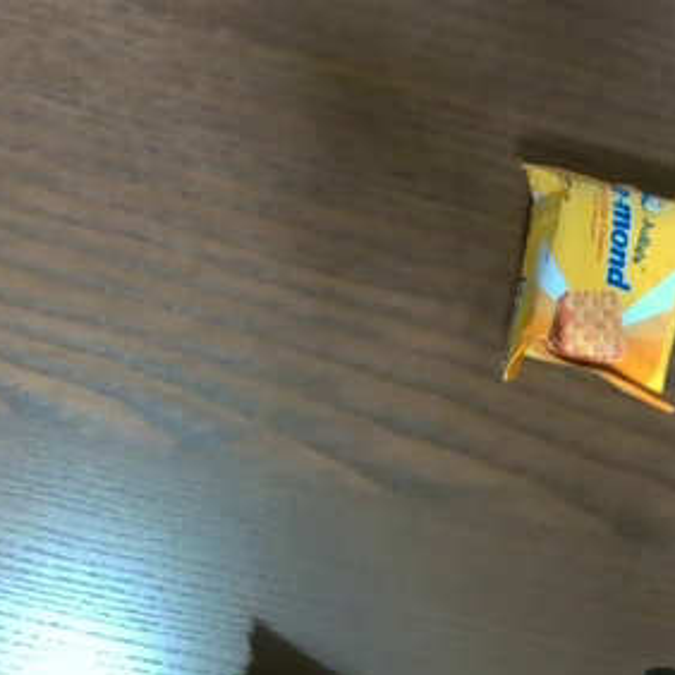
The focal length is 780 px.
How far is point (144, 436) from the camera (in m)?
0.273
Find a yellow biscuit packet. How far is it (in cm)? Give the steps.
Position in the image: (611, 242)
Edges: (596, 371), (616, 186)
Apparent span = sqrt((616 - 596)^2 + (371 - 186)^2) = 186 px
Real span: about 5.8 cm
Depth = focal length * real span / apparent span = 780 * 5.8 / 186 = 24.3 cm
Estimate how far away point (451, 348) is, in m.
0.272
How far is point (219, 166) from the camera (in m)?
0.265
